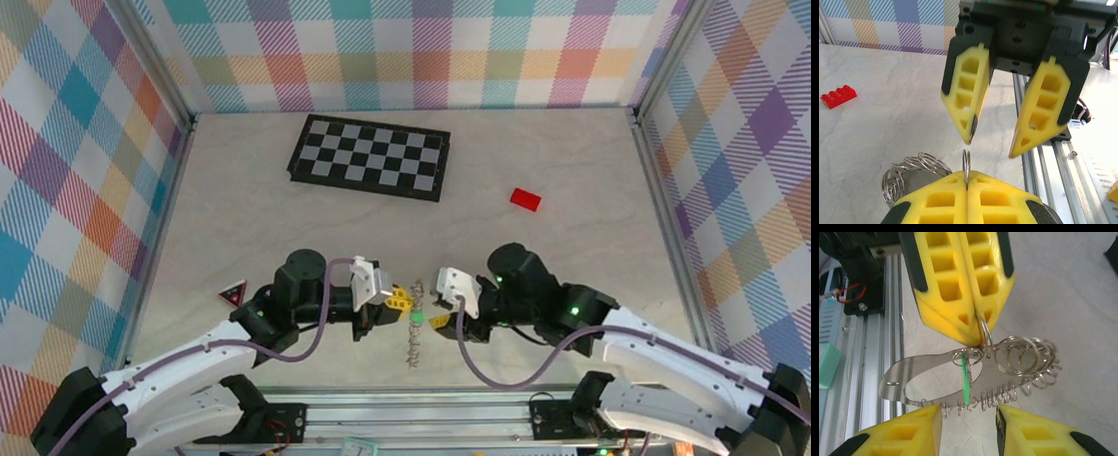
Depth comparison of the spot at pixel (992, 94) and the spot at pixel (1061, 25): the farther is the spot at pixel (992, 94).
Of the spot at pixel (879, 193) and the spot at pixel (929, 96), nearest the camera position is the spot at pixel (879, 193).
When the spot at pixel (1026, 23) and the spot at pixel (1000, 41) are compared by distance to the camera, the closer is the spot at pixel (1026, 23).
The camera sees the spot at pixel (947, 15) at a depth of 621 mm.
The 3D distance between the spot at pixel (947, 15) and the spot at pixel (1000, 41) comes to 569 mm.
